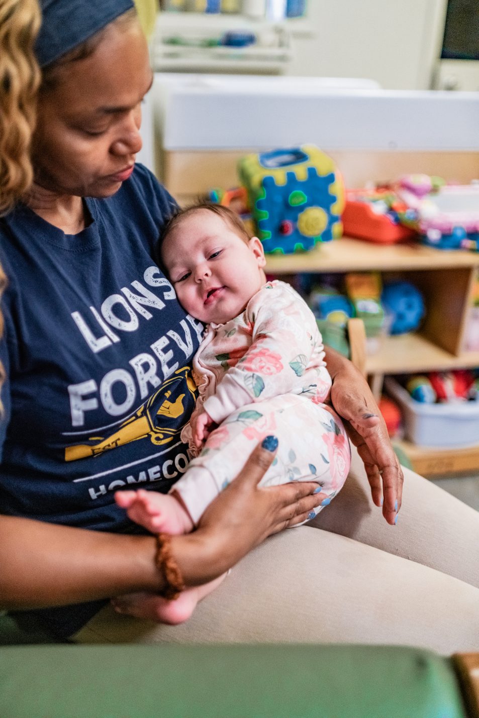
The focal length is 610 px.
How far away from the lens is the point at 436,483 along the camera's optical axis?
2.09 m

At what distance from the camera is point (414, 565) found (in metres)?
0.89

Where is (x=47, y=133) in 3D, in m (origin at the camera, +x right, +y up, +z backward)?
(-0.21, 0.25, -0.68)

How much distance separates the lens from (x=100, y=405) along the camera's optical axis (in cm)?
77

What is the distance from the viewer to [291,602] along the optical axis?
792 millimetres

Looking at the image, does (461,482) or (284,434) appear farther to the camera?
(461,482)

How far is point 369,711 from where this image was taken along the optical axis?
481 millimetres

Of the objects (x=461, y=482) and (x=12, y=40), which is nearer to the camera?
(x=12, y=40)

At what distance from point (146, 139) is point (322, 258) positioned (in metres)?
0.61

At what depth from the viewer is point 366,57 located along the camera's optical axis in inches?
128

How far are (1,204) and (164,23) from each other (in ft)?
8.56

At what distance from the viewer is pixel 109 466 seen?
2.65ft

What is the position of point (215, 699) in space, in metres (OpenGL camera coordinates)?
(-0.02, -0.28, -0.50)

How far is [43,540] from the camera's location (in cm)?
68

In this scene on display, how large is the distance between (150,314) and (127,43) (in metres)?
0.35

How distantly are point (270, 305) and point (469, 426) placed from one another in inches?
51.5

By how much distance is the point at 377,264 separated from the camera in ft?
5.82

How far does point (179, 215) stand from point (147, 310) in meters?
0.24

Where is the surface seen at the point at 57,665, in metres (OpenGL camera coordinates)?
(-0.16, -0.27, -0.54)

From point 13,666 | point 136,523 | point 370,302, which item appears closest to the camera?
point 13,666

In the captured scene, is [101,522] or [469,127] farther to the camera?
[469,127]

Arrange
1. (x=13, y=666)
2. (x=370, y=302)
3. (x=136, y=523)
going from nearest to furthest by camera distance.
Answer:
(x=13, y=666) < (x=136, y=523) < (x=370, y=302)

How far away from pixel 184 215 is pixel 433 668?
770 millimetres
